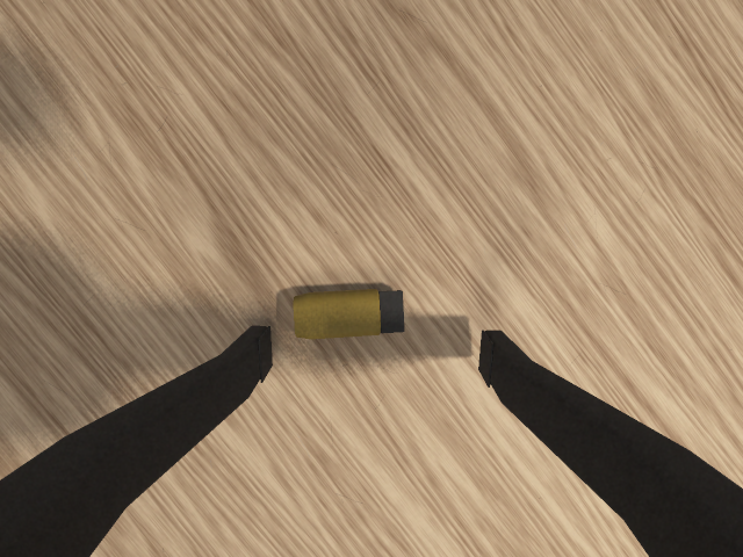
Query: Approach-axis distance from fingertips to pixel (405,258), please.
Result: 20 mm.
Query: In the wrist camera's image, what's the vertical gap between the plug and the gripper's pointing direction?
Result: 15 mm up.
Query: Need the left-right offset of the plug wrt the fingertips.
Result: 11 mm left.
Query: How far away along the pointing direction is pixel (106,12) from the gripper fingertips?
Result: 33 mm.
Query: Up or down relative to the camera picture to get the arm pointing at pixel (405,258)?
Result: Up.
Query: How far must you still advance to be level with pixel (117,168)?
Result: 19 mm.
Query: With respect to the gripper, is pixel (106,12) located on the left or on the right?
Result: Left.
